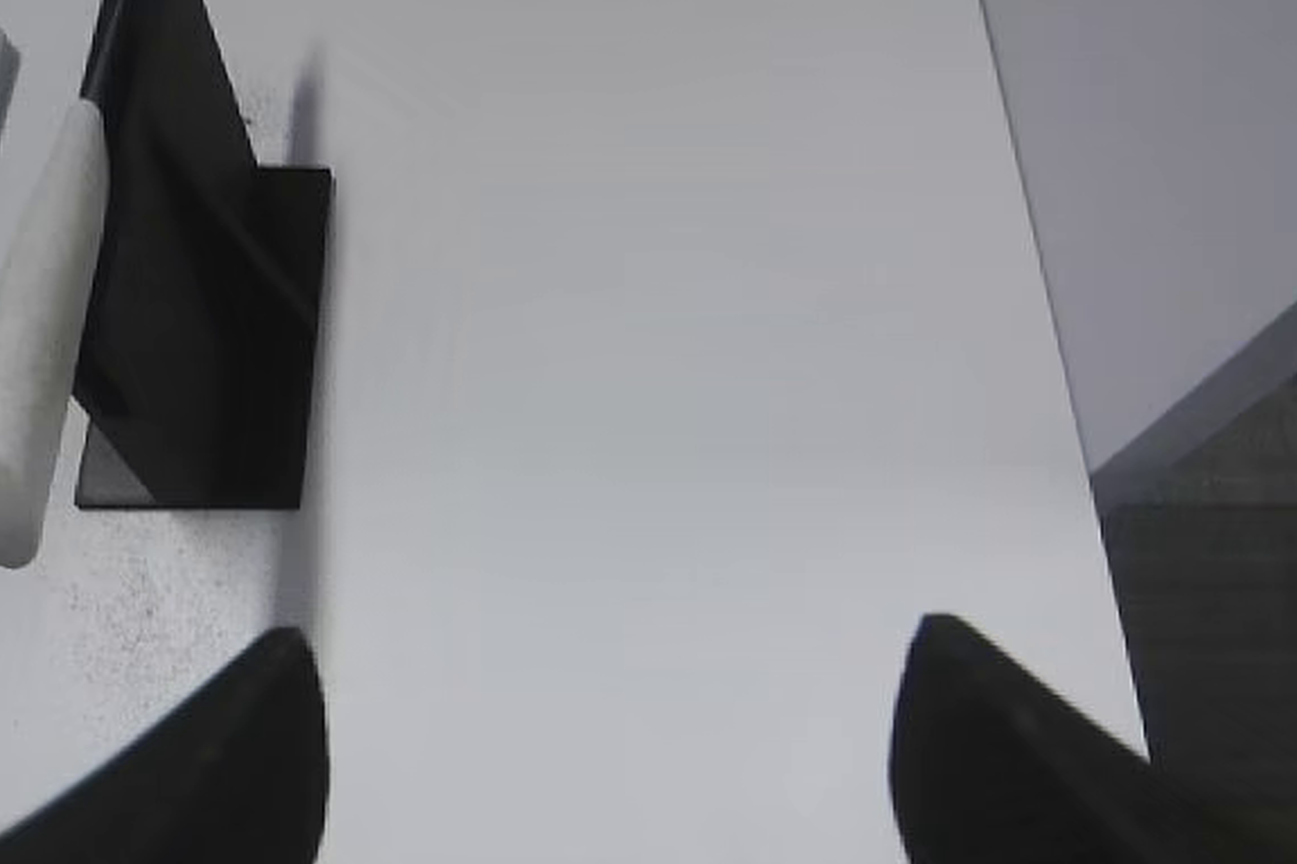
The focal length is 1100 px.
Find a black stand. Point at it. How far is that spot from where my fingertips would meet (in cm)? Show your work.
Where the fingertips would meet: at (618, 712), depth ≈ 12.1 cm
Black stand: at (197, 357), depth ≈ 37.6 cm
Forward = object depth − fingertip depth = 37.6 − 12.1 = 25.5 cm
Right of the fingertips ≈ -14.5 cm
Down from the fingertips ≈ -6.7 cm
Distance = √(forward² + right² + down²) = √(25.5² + (-14.5)² + (-6.7)²) = 30.1 cm
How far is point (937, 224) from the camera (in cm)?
48.9
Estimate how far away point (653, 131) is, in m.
0.497
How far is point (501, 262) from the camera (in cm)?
46.2
